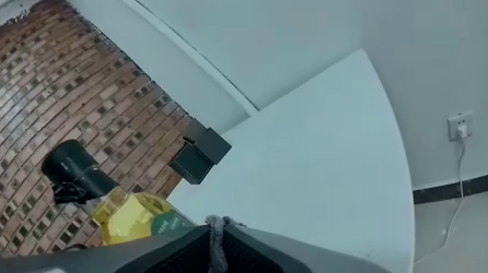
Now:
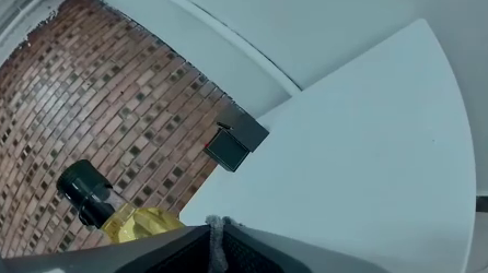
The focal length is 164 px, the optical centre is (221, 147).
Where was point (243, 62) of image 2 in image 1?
[207, 84]
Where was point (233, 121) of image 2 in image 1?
[198, 136]
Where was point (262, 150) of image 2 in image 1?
[225, 163]
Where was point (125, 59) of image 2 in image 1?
[90, 71]
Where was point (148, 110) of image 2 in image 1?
[109, 125]
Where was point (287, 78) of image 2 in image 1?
[246, 99]
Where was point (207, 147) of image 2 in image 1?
[173, 160]
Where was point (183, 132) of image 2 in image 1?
[144, 149]
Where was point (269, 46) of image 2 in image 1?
[232, 71]
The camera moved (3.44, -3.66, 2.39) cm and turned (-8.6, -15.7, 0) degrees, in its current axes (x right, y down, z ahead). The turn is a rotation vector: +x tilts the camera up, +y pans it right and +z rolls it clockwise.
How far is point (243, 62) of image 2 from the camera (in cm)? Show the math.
Match in image 1: (207, 84)
Lens distortion: too large to triangulate
Depth ~ 59.1 cm
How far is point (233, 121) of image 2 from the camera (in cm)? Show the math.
Match in image 1: (198, 136)
Lens distortion: small
With the camera's turn undone = (198, 136) rotated by (8.6, 15.7, 0) degrees = (243, 111)
Parallax in x = 243 - 233 = 10 px
Pixels from centre = 243 - 221 = 22 px
Depth = (focal length * move right - pixels from centre * move ahead) / parallax = (164 * 3.44 - 22 * 2.39) / 10 = (564.16 - 52.58) / 10 = 511.58 / 10 = 51.2 cm
